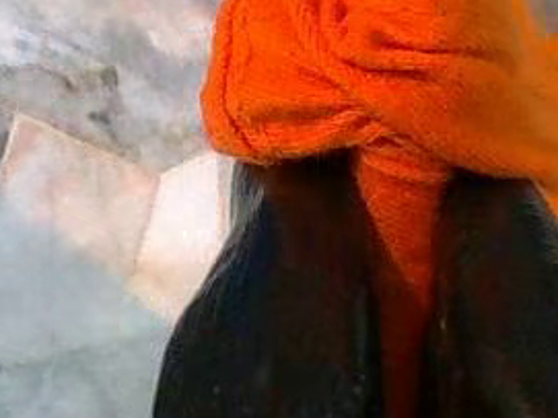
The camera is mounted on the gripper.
**How far is point 89,314 from me, looking through this camera?
A. 75 inches
B. 35 inches**
B

**distance from camera to point 386,254?
A. 3 inches
B. 5 inches
C. 7 inches**
A

**What's the distance between point 89,314 and point 248,235?
A. 72 inches
B. 154 inches
C. 16 inches
D. 34 inches**
D

